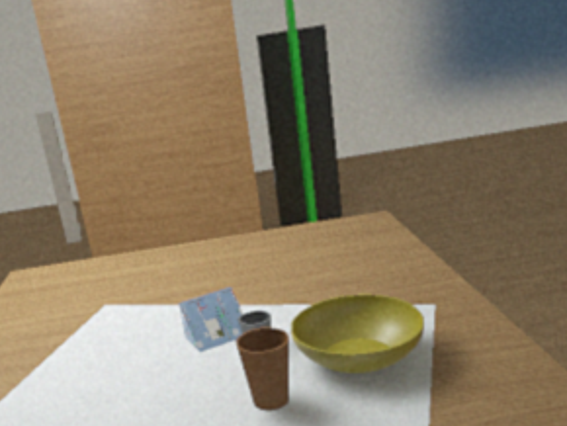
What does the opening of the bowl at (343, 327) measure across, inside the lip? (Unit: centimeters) ~19.1 centimetres.
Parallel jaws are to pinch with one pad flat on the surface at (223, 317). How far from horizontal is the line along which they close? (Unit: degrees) ~46 deg.
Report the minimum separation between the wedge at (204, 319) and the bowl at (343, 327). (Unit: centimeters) ~11.1 centimetres.
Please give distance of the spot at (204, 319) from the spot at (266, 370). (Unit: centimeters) ~27.1 centimetres.
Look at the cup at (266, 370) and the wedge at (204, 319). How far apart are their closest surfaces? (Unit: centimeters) ~17.3 centimetres.
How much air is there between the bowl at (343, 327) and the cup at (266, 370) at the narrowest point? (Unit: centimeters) ~3.7 centimetres.
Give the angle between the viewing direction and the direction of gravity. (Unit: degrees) ~74 deg.
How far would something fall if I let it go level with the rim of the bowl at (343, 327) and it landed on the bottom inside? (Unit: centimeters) ~5.6 centimetres.
